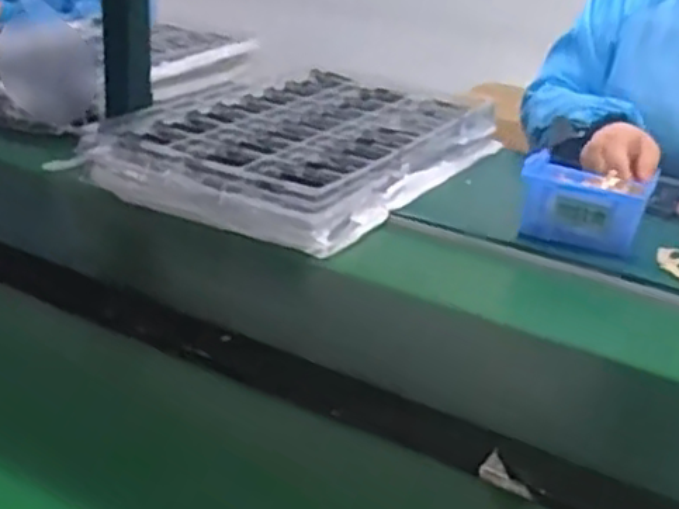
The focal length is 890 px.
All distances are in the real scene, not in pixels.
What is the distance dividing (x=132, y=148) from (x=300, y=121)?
22.1cm

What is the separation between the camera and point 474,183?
103.1 cm

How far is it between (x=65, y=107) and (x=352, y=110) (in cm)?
36.4

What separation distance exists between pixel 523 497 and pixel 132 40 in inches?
29.37

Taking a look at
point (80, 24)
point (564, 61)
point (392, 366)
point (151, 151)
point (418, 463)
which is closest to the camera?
point (418, 463)

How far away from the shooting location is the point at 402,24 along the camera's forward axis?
65.54 inches

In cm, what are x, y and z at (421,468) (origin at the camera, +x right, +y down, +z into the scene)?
(5.2, 13.6, 56.5)

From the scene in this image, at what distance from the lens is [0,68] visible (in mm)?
1237

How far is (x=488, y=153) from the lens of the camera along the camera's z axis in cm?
115.2

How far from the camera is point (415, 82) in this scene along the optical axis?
5.619ft

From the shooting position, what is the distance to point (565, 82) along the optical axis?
1.22 metres

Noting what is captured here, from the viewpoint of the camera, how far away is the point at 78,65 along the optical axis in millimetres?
1123

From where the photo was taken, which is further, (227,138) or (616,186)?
(227,138)

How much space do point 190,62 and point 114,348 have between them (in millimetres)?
555

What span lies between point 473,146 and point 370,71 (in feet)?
1.94

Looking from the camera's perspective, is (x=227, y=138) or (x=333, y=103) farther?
(x=333, y=103)

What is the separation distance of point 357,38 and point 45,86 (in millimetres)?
701

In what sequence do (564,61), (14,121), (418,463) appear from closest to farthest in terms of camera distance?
(418,463) < (14,121) < (564,61)

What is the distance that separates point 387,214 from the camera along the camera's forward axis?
909 millimetres

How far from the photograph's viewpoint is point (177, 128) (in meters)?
0.99

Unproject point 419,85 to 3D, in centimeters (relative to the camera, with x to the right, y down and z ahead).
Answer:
(15.5, -32.7, 171.8)

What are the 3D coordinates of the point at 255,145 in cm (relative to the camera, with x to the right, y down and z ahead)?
(-9.2, -11.9, 97.1)

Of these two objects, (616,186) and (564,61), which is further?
(564,61)
